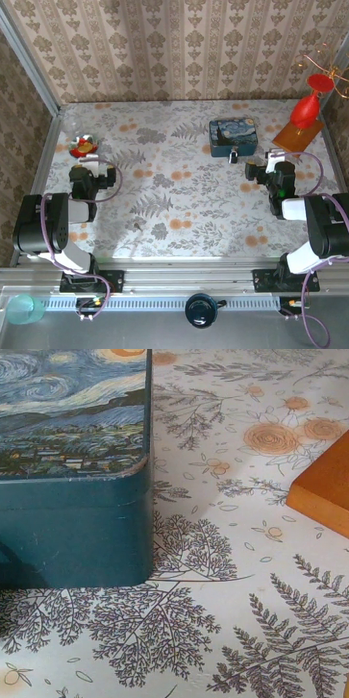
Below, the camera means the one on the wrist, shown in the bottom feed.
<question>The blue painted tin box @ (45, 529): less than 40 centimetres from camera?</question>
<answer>Yep.</answer>
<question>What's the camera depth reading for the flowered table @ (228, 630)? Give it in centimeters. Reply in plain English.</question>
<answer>In camera coordinates, the flowered table @ (228, 630) has a depth of 18.0 centimetres.</answer>
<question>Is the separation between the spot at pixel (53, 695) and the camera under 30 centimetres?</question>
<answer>Yep.</answer>
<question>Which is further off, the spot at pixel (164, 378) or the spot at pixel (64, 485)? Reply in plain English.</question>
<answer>Of the spot at pixel (164, 378) and the spot at pixel (64, 485), the camera is farther from the spot at pixel (164, 378).</answer>
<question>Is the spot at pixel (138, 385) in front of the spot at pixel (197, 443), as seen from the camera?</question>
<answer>Yep.</answer>
